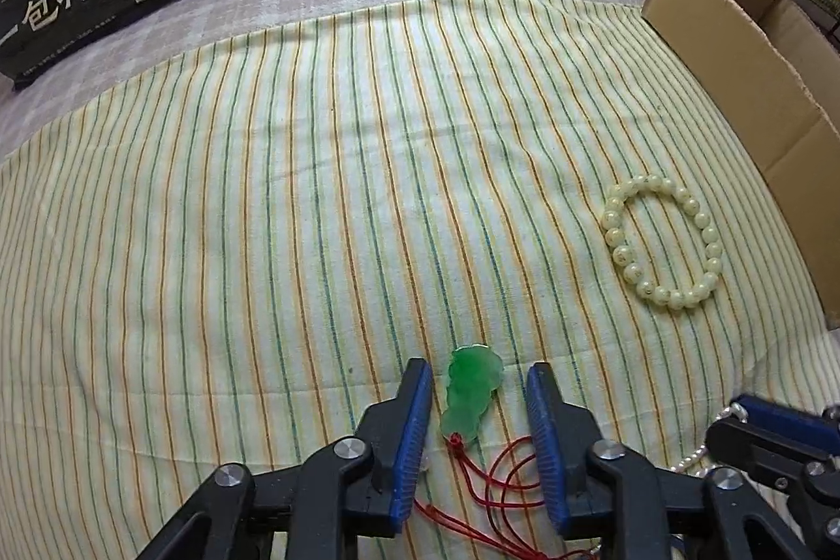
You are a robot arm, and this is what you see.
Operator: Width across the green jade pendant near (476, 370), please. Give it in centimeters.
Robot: About 1.4 centimeters
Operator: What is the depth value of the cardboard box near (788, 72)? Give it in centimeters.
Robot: About 14.1 centimeters
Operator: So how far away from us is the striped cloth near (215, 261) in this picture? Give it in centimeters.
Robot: About 12.1 centimeters
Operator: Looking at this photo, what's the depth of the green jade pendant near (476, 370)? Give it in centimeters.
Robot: About 12.1 centimeters
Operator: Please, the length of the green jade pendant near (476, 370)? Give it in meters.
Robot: About 0.031 meters
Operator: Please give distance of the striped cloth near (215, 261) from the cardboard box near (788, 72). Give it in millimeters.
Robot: About 272 millimeters
